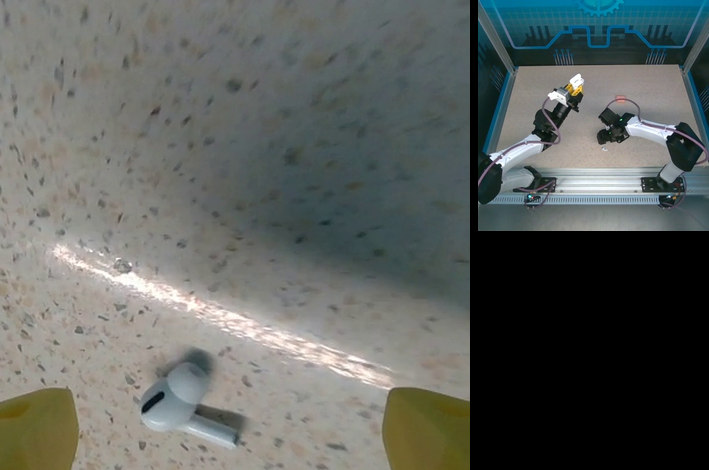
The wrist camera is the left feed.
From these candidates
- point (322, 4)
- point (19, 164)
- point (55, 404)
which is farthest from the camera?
point (19, 164)

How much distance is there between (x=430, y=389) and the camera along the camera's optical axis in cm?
13.0

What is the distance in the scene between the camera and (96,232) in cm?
13.9

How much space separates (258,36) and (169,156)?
3.9 centimetres

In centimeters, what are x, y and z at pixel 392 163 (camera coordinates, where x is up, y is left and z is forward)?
(1.8, -4.0, 11.9)

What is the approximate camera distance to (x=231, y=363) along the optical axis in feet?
0.46

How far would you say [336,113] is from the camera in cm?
11.8

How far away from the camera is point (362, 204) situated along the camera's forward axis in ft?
0.40

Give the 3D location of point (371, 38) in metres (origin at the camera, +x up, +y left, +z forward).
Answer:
(0.048, -0.033, 0.112)

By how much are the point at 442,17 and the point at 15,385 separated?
0.559ft

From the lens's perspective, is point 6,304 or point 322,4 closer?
point 322,4

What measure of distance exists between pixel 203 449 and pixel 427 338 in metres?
0.08

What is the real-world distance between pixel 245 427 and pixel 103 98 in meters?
0.11

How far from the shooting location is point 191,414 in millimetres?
137

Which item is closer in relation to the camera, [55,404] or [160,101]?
[55,404]

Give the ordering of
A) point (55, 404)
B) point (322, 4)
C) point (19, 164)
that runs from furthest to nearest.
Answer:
point (19, 164), point (322, 4), point (55, 404)

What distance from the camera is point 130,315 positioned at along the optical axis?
143mm

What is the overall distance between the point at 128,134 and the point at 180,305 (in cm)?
5.2

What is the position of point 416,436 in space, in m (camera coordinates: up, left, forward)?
(-0.035, -0.031, 0.079)

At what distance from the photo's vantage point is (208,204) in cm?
13.0

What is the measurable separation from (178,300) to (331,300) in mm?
45

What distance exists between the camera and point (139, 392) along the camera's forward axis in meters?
0.15

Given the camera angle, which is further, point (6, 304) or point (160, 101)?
point (6, 304)
